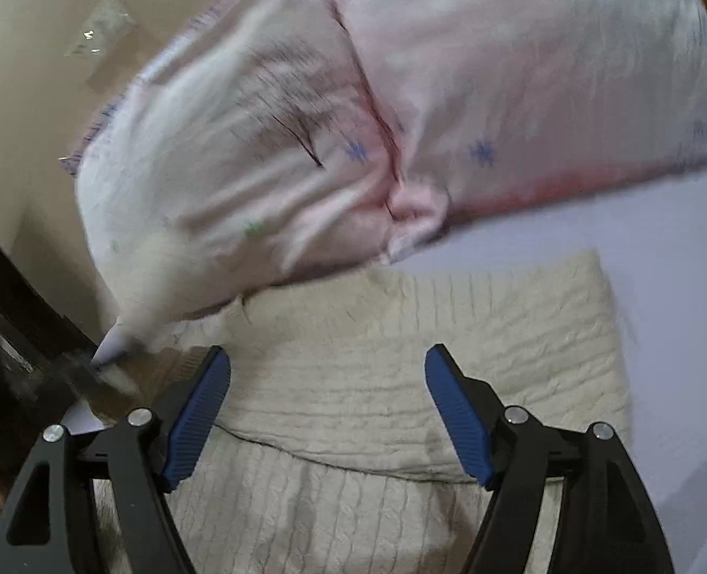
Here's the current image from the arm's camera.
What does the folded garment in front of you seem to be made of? Cable-knit fabric
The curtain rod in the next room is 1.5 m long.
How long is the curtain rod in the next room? The curtain rod in the next room is 1.5 m long.
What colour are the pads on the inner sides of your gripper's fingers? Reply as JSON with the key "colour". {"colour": "blue"}
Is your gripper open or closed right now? My gripper is open.
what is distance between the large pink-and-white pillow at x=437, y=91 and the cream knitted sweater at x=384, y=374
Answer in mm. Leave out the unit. 232
